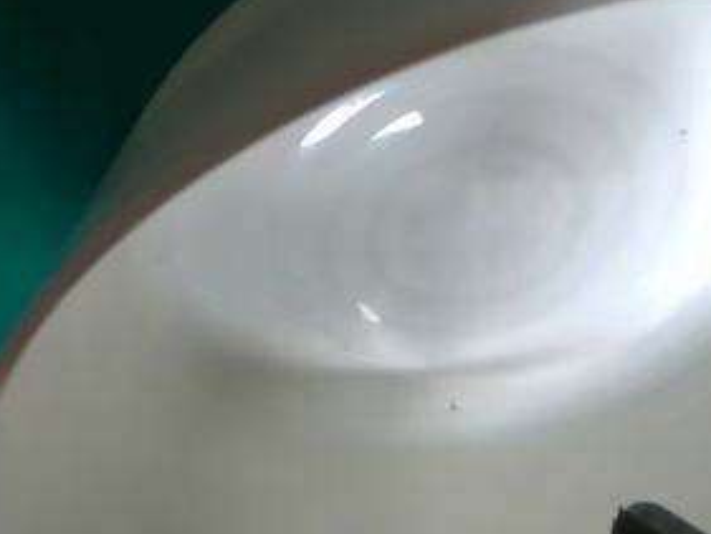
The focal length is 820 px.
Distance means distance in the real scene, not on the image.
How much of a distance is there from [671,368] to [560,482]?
2.4 centimetres

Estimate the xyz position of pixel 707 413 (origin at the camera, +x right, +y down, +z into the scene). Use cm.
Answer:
(5.0, 2.1, 12.0)

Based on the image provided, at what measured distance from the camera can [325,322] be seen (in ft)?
0.39

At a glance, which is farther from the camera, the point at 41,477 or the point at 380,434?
the point at 380,434

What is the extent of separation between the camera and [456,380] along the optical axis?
129 millimetres

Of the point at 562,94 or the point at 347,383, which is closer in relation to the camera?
the point at 562,94

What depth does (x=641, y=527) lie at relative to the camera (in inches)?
3.57

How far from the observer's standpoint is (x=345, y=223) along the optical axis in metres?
0.11

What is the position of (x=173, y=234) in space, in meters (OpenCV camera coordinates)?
(-0.023, -0.004, 0.103)

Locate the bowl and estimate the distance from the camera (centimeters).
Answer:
[509, 267], 11.5 centimeters

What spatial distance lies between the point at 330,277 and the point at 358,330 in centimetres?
1.1

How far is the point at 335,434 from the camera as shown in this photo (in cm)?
12.4

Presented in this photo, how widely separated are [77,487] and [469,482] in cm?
6.1

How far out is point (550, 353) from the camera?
0.416 ft

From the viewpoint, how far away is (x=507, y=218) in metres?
0.11

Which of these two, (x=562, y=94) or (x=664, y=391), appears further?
(x=664, y=391)

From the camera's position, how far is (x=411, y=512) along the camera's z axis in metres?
0.13

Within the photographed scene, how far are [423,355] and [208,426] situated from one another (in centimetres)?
3.4
